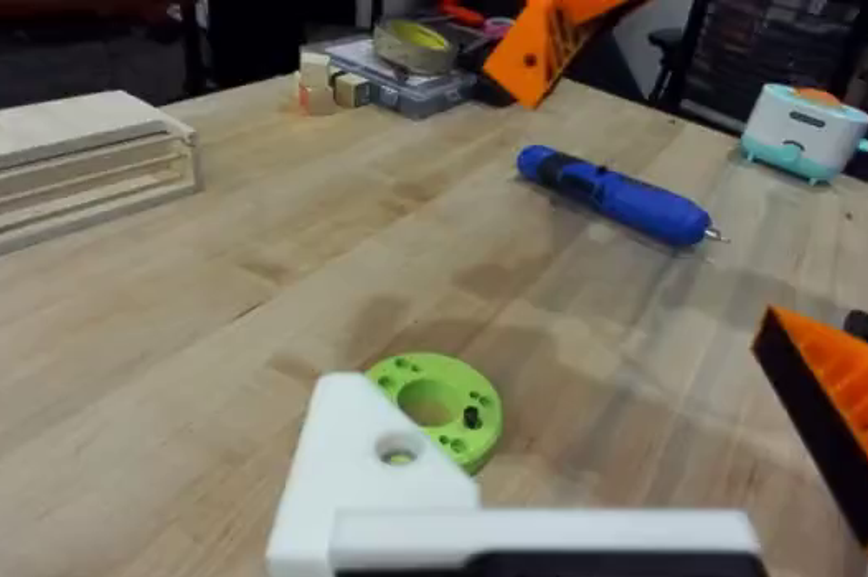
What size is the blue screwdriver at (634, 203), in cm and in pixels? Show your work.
True size: about 22.9 cm
Opposite edges: (518, 157), (726, 240)
Apparent size = sqrt((726 - 518)^2 + (240 - 157)^2) = 224 px
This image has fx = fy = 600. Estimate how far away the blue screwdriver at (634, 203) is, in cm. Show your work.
Depth = focal length * true size / apparent size = 600 * 22.9 / 224 = 61.3 cm
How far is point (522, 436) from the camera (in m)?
0.36
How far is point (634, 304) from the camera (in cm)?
49.9
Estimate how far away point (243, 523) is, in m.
0.29
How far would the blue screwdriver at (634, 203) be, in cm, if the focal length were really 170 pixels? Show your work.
Depth = focal length * true size / apparent size = 170 * 22.9 / 224 = 17.4 cm
